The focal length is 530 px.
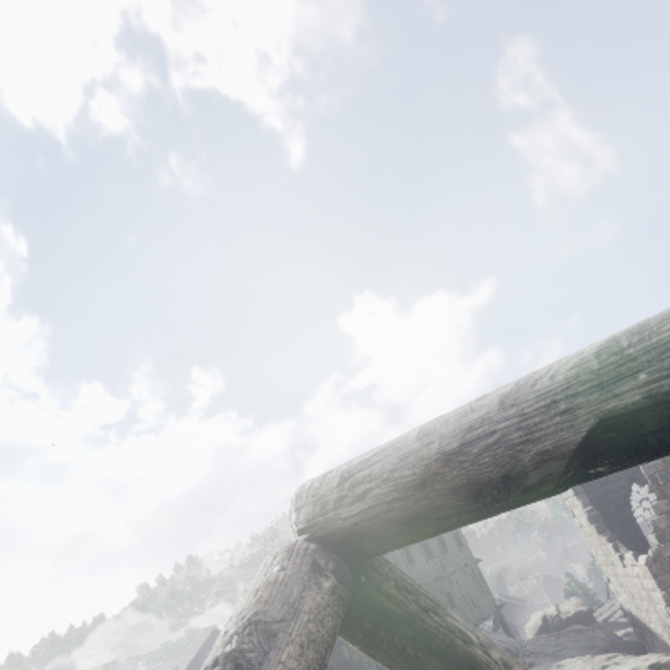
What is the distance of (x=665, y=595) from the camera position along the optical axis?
1691 centimetres

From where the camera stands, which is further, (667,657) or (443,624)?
(667,657)

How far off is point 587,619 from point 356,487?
3686cm

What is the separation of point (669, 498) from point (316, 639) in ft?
66.9

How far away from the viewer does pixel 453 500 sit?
6.54 feet

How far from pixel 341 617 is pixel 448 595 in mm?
30288

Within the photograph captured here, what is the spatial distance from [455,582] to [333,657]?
15371 mm

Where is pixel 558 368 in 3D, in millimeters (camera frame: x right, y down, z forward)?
(790, 126, 1871)

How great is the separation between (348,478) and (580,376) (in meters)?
1.06

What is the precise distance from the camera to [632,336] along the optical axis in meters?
1.73

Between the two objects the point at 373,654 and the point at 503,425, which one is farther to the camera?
the point at 373,654

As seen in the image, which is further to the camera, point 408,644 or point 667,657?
point 667,657

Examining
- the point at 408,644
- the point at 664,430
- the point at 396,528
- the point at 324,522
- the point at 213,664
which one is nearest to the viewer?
the point at 664,430

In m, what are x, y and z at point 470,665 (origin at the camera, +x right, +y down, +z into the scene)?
(0.73, 1.78, 2.80)

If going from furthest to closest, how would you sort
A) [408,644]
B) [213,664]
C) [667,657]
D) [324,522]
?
[667,657] → [408,644] → [324,522] → [213,664]

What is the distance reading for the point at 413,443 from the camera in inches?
84.9

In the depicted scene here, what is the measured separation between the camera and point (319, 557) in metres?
2.25

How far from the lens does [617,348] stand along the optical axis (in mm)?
1738

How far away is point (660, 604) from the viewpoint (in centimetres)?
1722

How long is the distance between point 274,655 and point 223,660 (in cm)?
18

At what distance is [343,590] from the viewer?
219 centimetres

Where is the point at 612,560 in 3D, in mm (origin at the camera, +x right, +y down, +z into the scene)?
(10982, 9007, 20717)

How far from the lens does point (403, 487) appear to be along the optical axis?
2.09m
